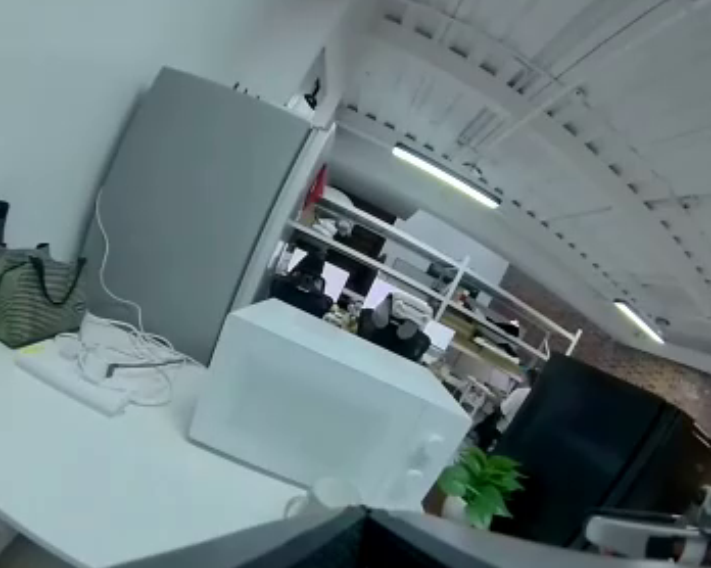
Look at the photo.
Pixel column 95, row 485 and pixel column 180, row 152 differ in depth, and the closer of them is pixel column 95, row 485.
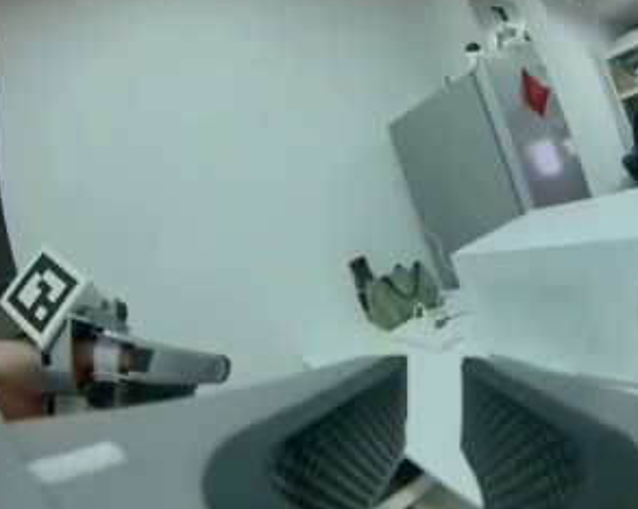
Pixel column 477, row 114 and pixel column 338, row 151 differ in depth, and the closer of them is pixel column 477, row 114.
